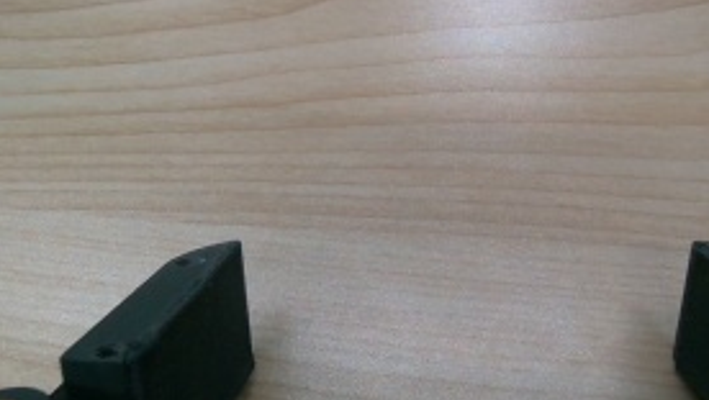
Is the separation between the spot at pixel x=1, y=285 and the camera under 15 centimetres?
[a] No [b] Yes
[b]
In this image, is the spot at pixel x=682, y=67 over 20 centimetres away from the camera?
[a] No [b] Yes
[a]
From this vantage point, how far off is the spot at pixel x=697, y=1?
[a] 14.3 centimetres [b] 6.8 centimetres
[a]
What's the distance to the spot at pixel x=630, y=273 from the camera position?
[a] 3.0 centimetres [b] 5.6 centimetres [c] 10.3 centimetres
[c]
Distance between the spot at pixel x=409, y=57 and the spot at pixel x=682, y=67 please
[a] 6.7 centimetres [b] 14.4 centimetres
[a]
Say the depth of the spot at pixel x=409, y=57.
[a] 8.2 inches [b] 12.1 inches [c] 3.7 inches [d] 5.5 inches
[d]
